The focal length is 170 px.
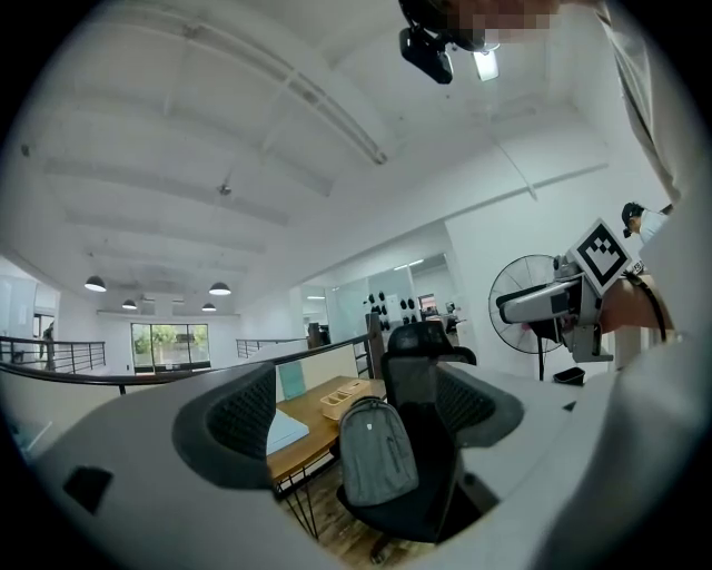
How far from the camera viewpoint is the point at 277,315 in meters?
4.135

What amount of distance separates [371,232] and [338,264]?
0.777 metres

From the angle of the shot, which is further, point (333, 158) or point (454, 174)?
point (333, 158)

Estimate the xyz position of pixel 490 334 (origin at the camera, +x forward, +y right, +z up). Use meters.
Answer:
(1.397, 1.311, -0.516)

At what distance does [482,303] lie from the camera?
4.839ft

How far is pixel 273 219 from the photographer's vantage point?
3.388 metres

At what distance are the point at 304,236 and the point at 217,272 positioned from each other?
3.749 metres

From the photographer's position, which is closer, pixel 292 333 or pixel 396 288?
pixel 292 333

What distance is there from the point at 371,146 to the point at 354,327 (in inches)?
171.30

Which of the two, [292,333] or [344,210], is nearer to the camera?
[344,210]

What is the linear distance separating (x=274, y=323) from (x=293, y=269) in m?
1.819

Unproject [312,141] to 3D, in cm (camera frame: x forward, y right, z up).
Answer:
(193.1, -66.9, 201.4)

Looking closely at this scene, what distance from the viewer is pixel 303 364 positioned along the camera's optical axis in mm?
1183

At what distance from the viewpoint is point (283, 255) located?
12.380 ft

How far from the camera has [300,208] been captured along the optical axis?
3.438m

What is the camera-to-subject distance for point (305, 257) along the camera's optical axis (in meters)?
3.205

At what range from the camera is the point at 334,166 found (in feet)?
8.023
